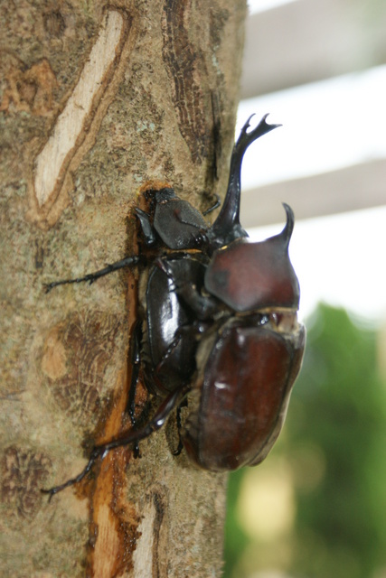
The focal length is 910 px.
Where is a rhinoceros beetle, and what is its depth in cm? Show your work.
Position in the image: (211, 326)
Edge pixels: (214, 470), (249, 117)
Apparent size = √((249 − 214)² + (470 − 117)²) = 355 px
True size ≈ 6.7 cm
Distance from the camera = focal length × true size ÷ apparent size = 910 × 6.7 ÷ 355 = 17.2 cm
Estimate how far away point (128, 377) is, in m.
0.170
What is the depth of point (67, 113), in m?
0.166
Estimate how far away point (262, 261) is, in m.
0.176
